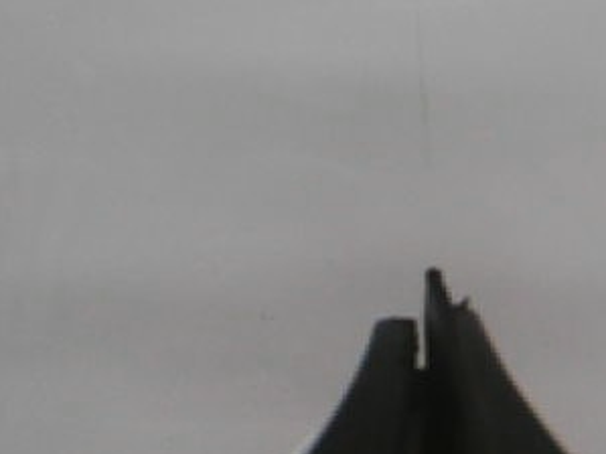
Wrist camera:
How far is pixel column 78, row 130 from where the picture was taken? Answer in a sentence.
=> The camera's distance to pixel column 78, row 130 comes out to 32.4 centimetres.
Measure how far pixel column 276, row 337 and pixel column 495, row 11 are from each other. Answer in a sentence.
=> distance from pixel column 276, row 337 to pixel column 495, row 11 is roughly 12.6 centimetres
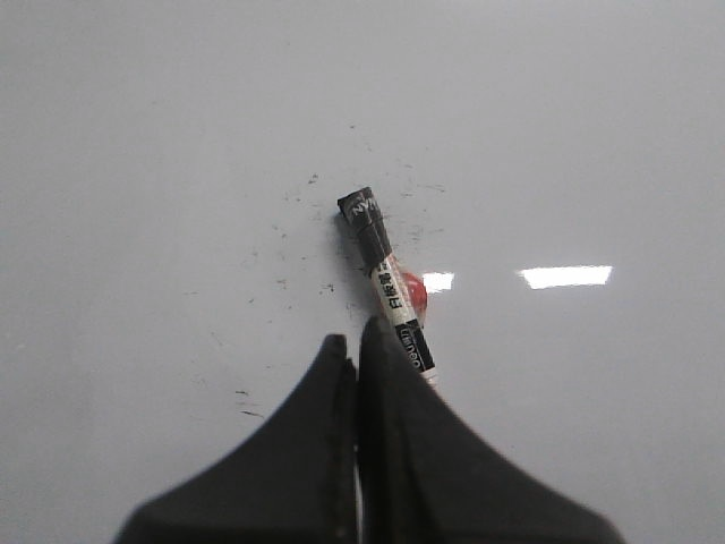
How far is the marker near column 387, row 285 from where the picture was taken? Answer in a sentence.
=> The camera's distance to the marker near column 387, row 285 comes out to 30.9 centimetres.
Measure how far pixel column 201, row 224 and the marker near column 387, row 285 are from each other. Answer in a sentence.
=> distance from pixel column 201, row 224 to the marker near column 387, row 285 is roughly 12.7 centimetres
